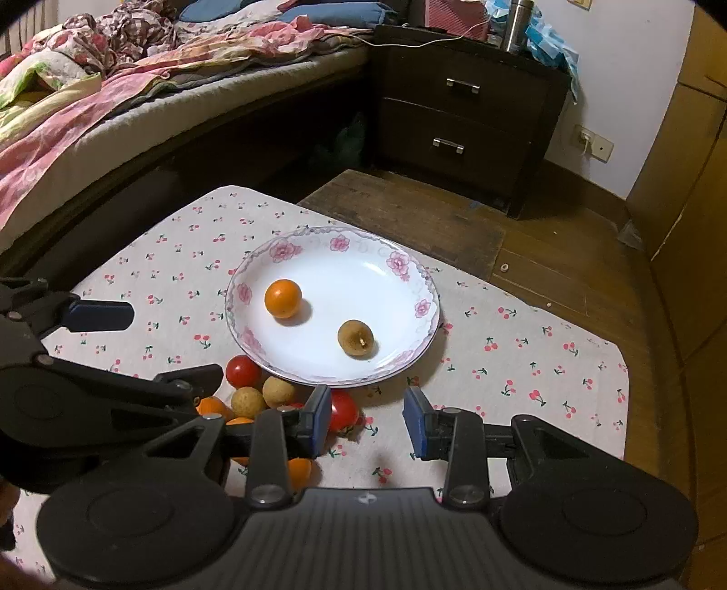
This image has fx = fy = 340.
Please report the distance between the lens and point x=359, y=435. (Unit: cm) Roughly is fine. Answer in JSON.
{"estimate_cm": 24}
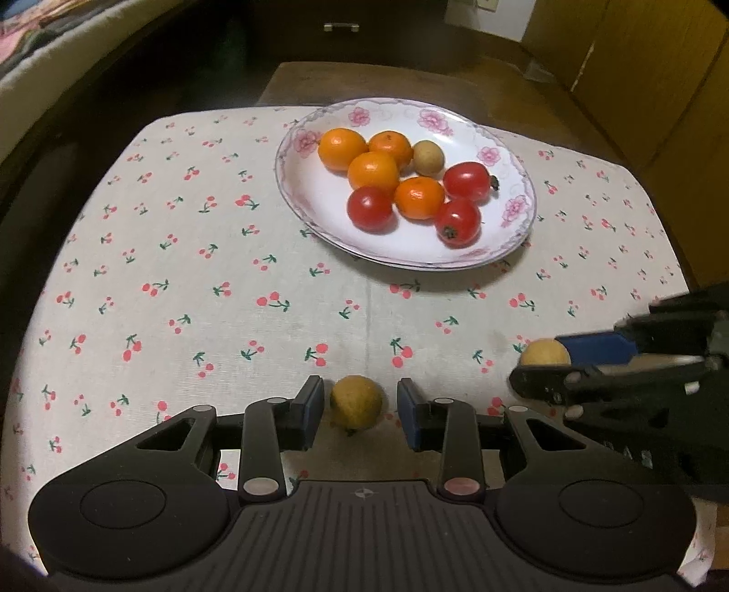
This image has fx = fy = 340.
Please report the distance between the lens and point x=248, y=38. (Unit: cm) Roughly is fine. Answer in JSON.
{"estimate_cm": 67}
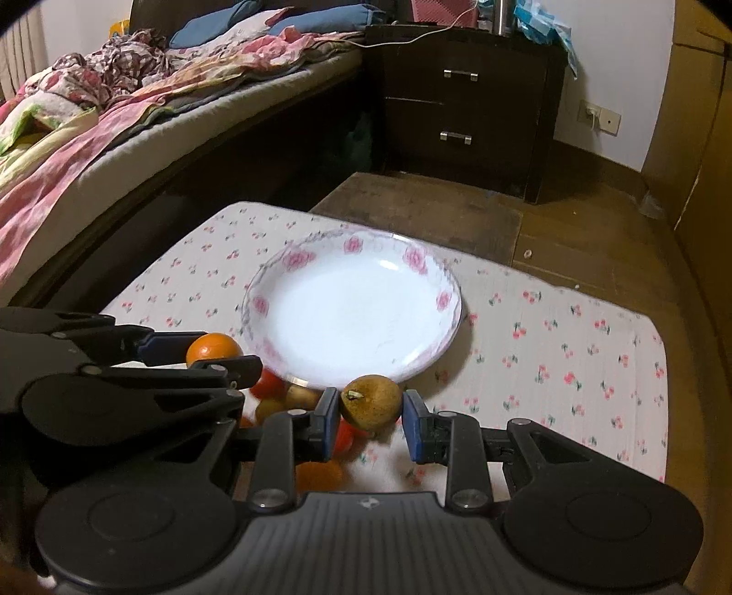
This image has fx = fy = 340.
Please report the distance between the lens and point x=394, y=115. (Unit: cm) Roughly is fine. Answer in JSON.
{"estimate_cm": 89}
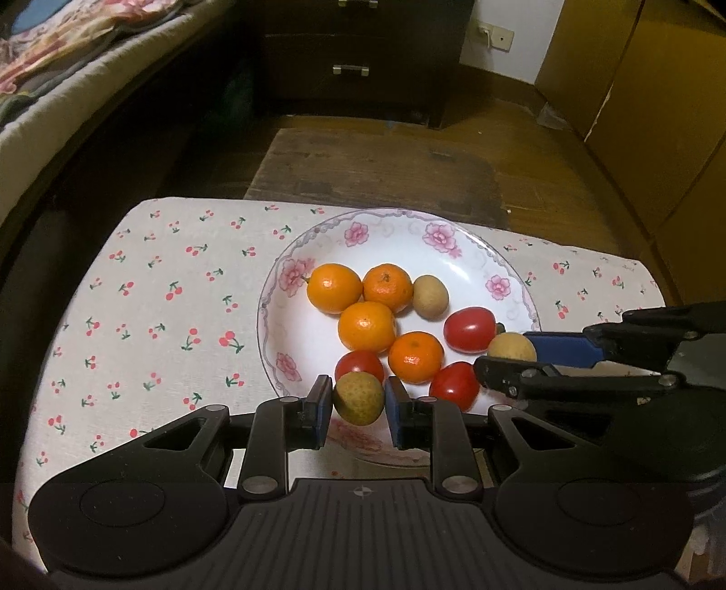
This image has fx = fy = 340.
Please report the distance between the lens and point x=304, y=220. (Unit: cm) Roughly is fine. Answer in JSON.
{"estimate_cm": 28}
